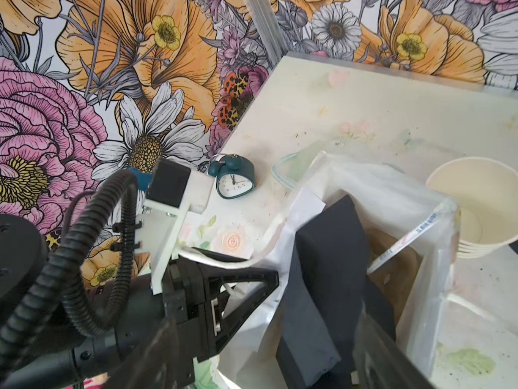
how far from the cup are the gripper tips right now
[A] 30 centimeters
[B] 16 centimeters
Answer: [A] 30 centimeters
